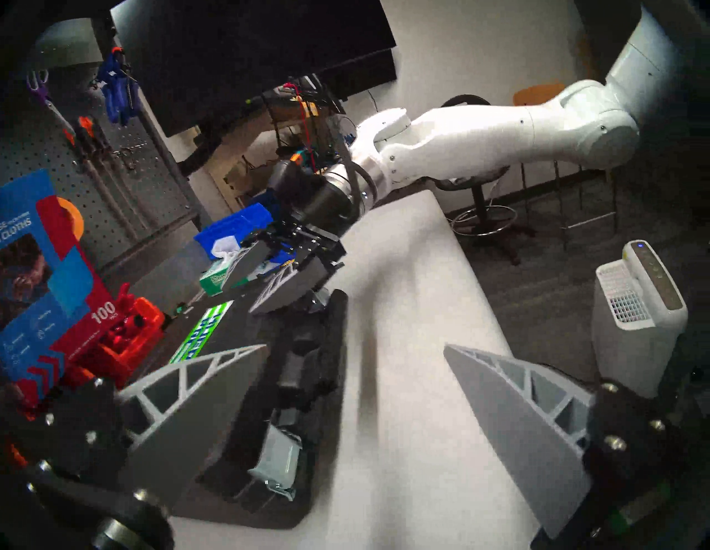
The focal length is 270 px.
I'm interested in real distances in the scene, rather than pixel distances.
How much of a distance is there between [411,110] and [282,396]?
2.402 m

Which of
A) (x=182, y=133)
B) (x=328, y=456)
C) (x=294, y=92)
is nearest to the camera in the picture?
(x=328, y=456)

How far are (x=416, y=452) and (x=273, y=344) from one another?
145mm

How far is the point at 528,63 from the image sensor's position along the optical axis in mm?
1717

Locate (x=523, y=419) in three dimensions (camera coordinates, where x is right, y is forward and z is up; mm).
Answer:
(42, 61, -36)

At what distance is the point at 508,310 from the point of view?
4.621 ft

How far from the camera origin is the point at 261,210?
0.727 metres

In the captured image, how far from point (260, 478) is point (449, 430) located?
0.146m

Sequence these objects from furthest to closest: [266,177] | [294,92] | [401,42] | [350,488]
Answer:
1. [401,42]
2. [266,177]
3. [294,92]
4. [350,488]

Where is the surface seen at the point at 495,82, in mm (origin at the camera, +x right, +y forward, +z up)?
(1111, 1859, 1531)

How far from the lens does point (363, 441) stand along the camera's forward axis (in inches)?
8.96

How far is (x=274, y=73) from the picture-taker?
54.4 centimetres

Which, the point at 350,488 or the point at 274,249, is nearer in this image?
the point at 350,488

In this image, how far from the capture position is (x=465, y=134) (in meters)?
0.326

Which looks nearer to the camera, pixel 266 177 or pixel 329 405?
pixel 329 405

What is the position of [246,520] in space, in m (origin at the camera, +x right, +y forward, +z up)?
(-0.085, 0.177, -0.193)

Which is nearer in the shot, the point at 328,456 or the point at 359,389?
the point at 328,456

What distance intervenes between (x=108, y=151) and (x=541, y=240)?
7.362 feet

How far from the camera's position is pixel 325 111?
5.057 ft

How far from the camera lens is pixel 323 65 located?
0.581m

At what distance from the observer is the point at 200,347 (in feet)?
0.805

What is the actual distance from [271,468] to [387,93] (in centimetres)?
245.6

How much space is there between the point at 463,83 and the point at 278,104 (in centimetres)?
171.8
